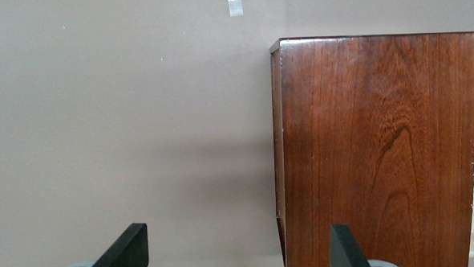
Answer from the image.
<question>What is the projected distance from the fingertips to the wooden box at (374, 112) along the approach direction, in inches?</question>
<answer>Roughly 9.2 in.</answer>
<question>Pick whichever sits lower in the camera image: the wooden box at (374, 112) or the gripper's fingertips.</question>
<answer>In the camera image, the gripper's fingertips appear lower than the wooden box at (374, 112).</answer>
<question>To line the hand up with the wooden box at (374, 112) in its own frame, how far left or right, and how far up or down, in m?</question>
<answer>Shift 0.157 m right and 0.047 m up.</answer>
